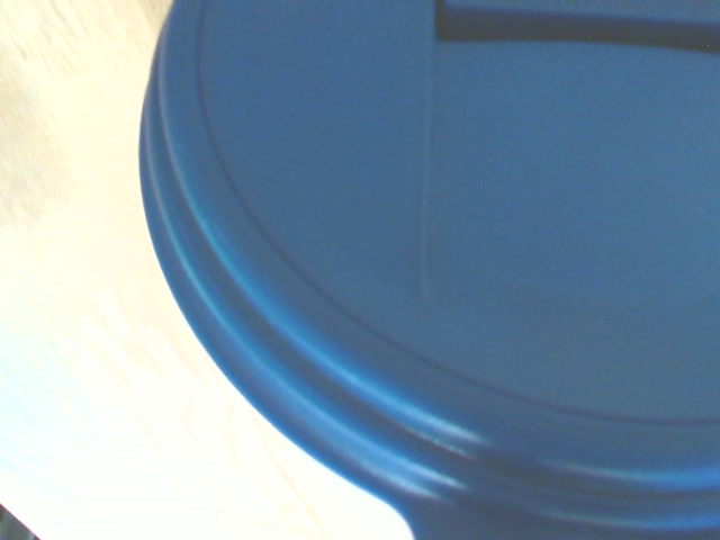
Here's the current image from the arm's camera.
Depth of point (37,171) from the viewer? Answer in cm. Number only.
29.4
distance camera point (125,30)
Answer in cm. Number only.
25.8
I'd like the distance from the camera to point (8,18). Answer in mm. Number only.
252
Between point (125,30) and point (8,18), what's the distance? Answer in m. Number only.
0.041
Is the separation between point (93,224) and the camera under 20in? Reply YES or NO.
YES
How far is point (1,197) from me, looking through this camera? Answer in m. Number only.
0.301
